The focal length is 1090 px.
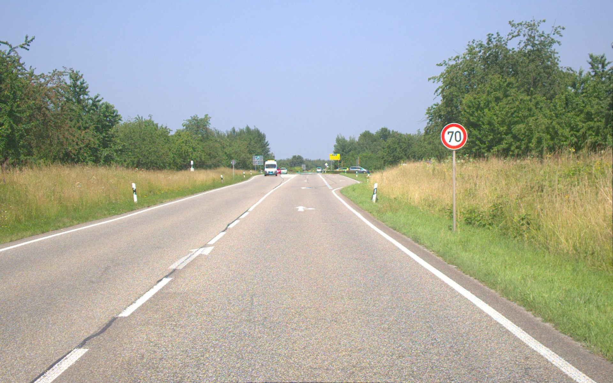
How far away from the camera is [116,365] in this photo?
8.78m

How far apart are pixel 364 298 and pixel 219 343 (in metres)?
3.80

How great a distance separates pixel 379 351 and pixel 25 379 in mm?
2959

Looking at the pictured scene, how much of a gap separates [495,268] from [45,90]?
5852 centimetres

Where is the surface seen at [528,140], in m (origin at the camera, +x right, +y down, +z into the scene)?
(14.94, -3.09, 72.94)

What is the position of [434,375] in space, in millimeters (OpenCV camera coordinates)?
(984, 1412, 8281)

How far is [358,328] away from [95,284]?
216 inches

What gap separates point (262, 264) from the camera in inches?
715

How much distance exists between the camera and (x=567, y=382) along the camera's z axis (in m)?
7.97

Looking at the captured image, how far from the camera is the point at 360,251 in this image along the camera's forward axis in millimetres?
20908

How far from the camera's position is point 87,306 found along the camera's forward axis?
12.5 metres

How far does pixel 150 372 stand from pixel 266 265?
9.55 m

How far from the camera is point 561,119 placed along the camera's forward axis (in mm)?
67170

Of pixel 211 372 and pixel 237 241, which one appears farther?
pixel 237 241

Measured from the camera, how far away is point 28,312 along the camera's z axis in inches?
474

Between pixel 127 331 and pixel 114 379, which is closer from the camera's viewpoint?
pixel 114 379

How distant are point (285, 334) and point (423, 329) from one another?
136 cm

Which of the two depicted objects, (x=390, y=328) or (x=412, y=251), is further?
(x=412, y=251)

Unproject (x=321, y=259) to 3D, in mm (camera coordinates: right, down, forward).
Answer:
(301, 1231, 18885)

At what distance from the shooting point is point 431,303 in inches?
500

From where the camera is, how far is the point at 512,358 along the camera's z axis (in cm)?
906

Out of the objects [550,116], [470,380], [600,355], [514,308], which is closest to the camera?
[470,380]

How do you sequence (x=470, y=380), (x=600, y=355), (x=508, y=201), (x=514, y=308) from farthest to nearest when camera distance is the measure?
(x=508, y=201)
(x=514, y=308)
(x=600, y=355)
(x=470, y=380)
